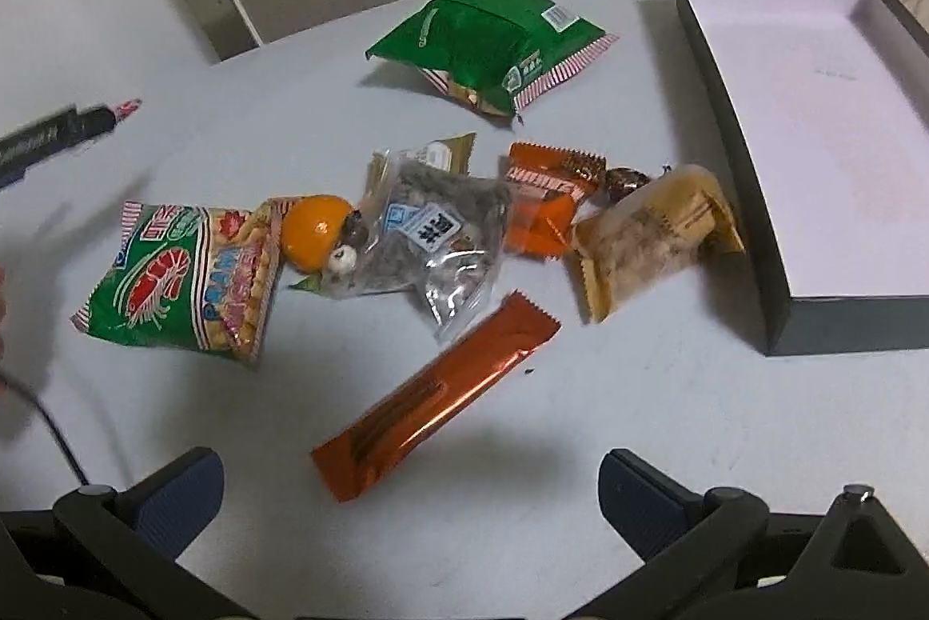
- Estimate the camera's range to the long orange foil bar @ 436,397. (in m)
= 0.253
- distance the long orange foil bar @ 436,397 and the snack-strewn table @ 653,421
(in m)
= 0.092
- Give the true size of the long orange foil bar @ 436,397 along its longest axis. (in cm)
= 12.4
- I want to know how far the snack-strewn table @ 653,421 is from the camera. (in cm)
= 22.8
